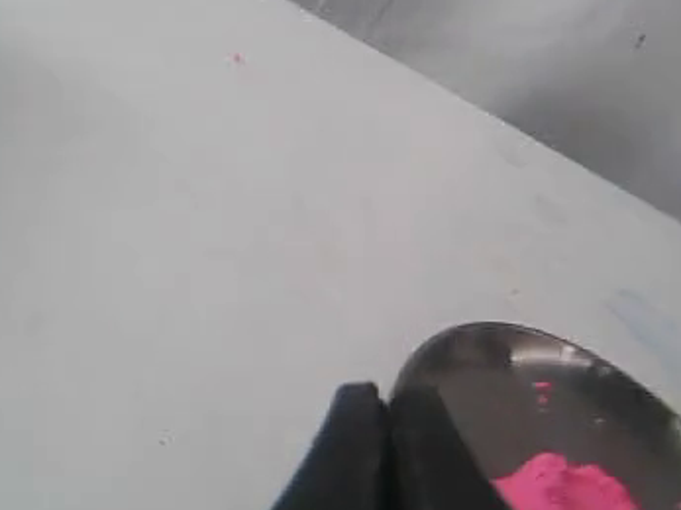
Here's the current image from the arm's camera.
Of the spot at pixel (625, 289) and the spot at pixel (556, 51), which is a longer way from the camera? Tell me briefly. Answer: the spot at pixel (556, 51)
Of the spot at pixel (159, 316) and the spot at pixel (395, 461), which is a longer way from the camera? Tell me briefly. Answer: the spot at pixel (159, 316)
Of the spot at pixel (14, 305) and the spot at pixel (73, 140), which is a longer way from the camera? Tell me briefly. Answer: the spot at pixel (73, 140)
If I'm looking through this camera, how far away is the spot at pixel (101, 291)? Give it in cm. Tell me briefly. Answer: It's 38 centimeters away.
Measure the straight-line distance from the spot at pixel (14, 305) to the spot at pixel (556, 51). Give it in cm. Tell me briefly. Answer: Roughly 59 centimeters.
